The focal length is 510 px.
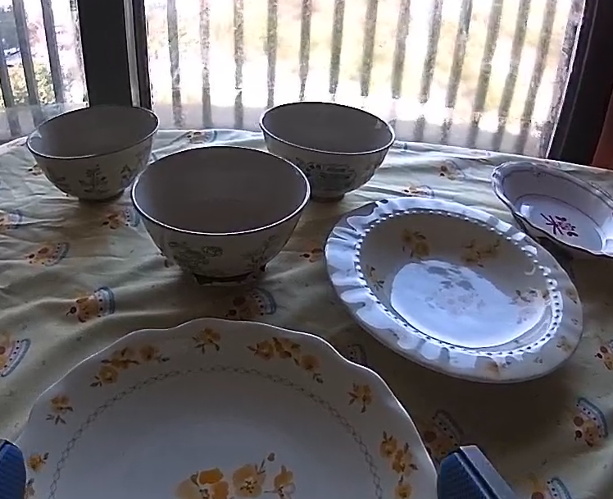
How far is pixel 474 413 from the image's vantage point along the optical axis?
30.3 centimetres

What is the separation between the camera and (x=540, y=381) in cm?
32.8

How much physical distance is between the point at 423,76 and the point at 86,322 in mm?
692

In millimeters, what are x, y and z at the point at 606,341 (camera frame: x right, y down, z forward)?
(259, 69, 372)

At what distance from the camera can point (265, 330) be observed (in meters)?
0.29

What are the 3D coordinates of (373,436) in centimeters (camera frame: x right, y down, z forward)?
(3.8, 9.8, 25.6)

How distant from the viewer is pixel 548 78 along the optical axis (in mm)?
813

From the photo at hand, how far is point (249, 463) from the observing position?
25.5 centimetres

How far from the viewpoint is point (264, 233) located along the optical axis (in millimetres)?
320

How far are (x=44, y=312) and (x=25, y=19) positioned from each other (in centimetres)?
213.1

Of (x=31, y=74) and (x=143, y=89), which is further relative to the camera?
(x=31, y=74)

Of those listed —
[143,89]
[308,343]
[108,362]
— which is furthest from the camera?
[143,89]

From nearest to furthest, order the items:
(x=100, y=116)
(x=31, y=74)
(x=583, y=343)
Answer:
(x=583, y=343) < (x=100, y=116) < (x=31, y=74)

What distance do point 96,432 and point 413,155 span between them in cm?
48.0

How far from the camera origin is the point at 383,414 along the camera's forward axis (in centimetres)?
25.9

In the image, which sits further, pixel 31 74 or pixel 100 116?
pixel 31 74

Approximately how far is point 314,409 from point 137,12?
2.138 ft

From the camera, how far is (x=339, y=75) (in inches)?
31.57

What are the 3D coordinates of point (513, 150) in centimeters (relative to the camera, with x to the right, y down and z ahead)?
(38.7, -18.7, 87.2)

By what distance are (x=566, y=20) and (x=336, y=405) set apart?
818 millimetres

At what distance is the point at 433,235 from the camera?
0.43 meters

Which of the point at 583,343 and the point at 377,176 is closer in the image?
the point at 583,343

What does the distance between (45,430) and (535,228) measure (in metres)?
0.42
